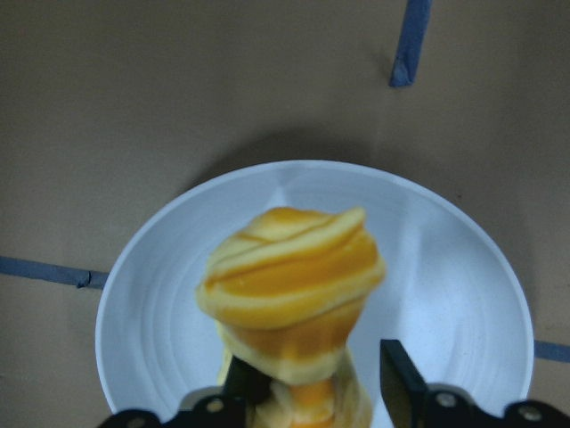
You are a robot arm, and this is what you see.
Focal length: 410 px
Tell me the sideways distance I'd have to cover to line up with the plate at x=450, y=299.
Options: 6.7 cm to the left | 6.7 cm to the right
6.7 cm to the right

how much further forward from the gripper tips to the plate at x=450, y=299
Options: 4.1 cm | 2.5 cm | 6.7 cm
4.1 cm

